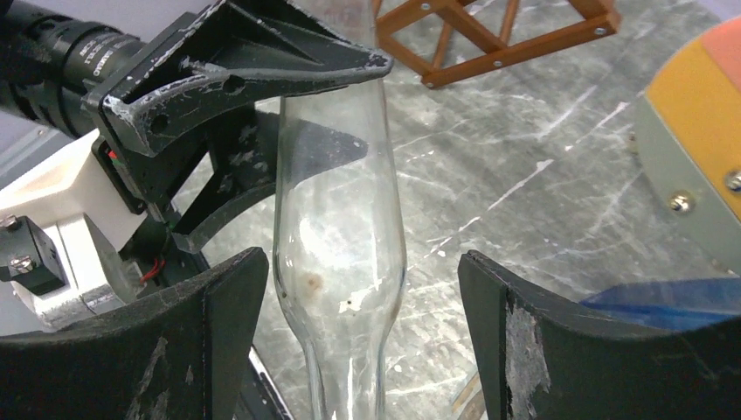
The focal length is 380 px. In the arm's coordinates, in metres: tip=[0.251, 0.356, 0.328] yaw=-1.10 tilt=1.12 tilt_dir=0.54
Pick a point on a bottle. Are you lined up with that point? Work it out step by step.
Bottle: pixel (338, 242)
Going straight down, the gripper lands at: (366, 258)
Offset right in the image ≈ -0.012 m
Offset up in the image ≈ 0.006 m
Image right, in the arm's axes = (cos(yaw), sin(yaw)) = (cos(-1.10), sin(-1.10)) = (0.454, -0.891)
Image up, in the arm's axes = (-sin(yaw), cos(yaw)) = (0.891, 0.454)
Move = offset right × image right + offset up × image up = -0.012 × (0.454, -0.891) + 0.006 × (0.891, 0.454) = (0.000, 0.013) m
Target = tip + move = (0.251, 0.356) + (0.000, 0.013) = (0.251, 0.369) m
Distance to move = √(0.000² + 0.013²) = 0.013 m
Lined up (within 0.02 m)? 0.013 < 0.02, so yes
